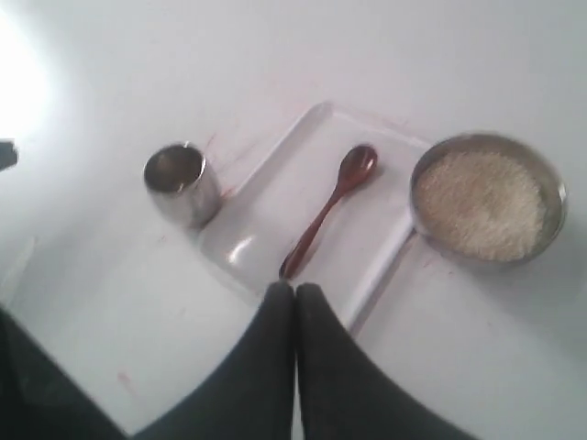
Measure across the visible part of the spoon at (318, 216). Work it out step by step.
True span ≈ 17.3 cm
Edge pixels: (282, 262), (373, 147)
Span in the image = √((373 − 282)² + (262 − 147)²) = 147 px
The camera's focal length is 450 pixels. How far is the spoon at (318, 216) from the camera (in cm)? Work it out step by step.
Depth = focal length × true span ÷ span in the image = 450 × 17.3 ÷ 147 = 53.0 cm
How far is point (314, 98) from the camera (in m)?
0.633
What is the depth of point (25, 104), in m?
0.717
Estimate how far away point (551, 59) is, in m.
0.610
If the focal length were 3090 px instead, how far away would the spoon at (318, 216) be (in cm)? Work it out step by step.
Depth = focal length × true span ÷ span in the image = 3090 × 17.3 ÷ 147 = 363.7 cm
